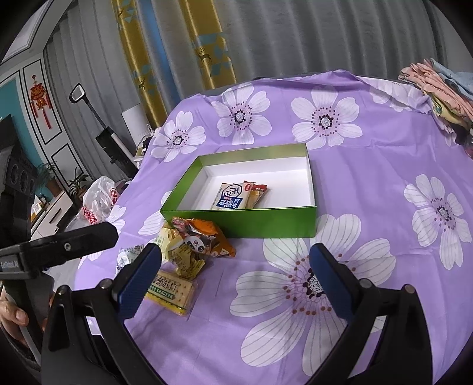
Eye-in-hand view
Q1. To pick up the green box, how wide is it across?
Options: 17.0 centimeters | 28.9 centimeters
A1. 28.9 centimeters

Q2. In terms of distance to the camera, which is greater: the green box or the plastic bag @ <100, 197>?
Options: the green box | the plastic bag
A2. the plastic bag

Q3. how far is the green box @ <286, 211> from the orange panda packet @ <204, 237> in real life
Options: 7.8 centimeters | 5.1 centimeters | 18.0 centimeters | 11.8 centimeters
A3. 11.8 centimeters

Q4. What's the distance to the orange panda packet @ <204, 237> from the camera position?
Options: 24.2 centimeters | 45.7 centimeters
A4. 24.2 centimeters

